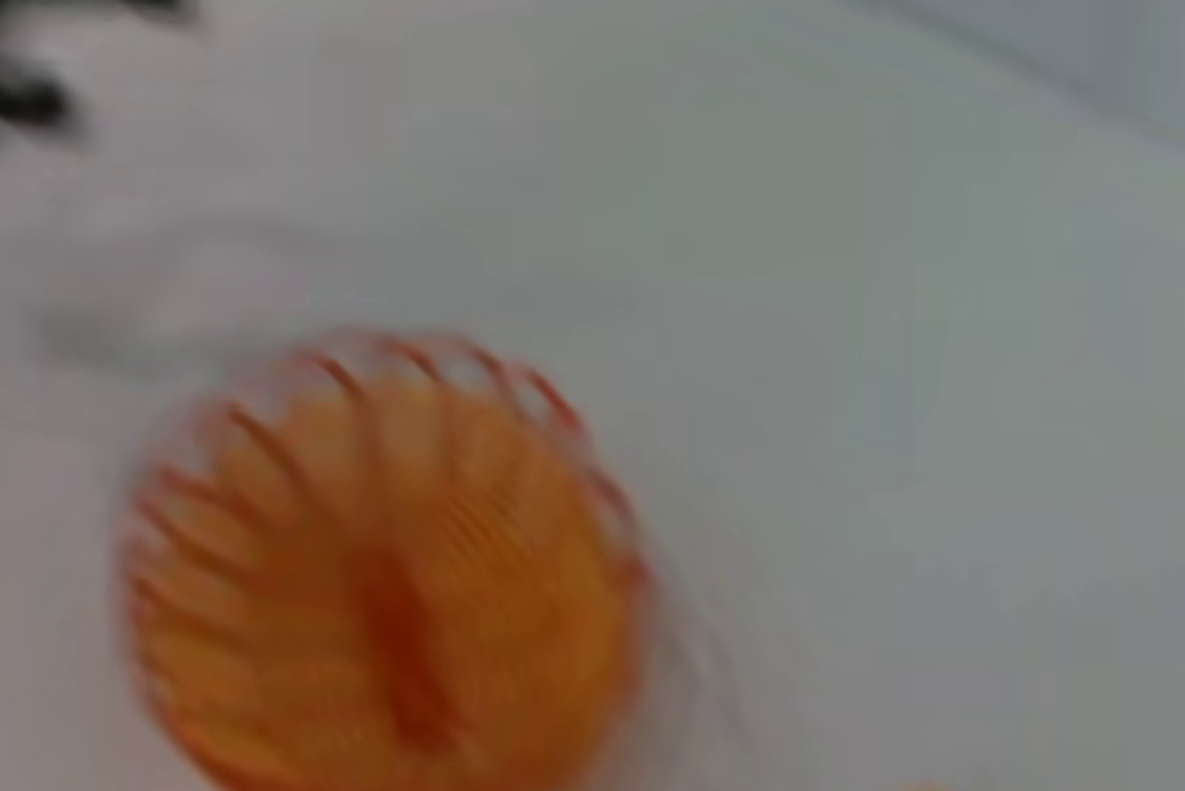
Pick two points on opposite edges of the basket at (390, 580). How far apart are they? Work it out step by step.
Actual size: about 15.0 cm
Opposite edges: (163, 728), (604, 478)
Apparent size = sqrt((604 - 163)^2 + (728 - 478)^2) = 507 px
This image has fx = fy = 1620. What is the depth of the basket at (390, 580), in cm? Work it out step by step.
Distance = focal length * actual size / apparent size = 1620 * 15.0 / 507 = 47.9 cm
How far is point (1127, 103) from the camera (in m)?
0.681
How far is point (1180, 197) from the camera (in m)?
0.626
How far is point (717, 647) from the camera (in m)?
0.441
